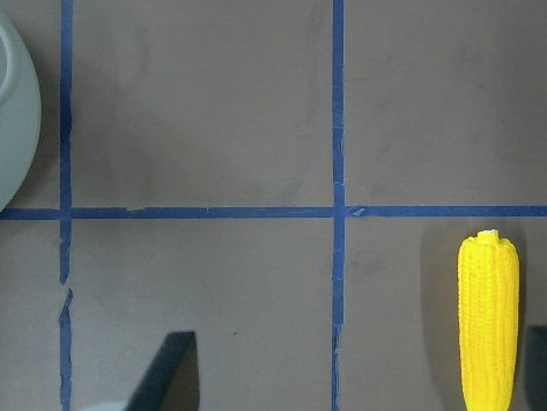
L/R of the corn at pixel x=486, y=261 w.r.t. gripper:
right
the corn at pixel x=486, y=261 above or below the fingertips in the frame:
above
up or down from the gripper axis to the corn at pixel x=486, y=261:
down
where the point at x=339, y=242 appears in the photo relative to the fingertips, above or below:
above
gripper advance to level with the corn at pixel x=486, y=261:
28.1 centimetres
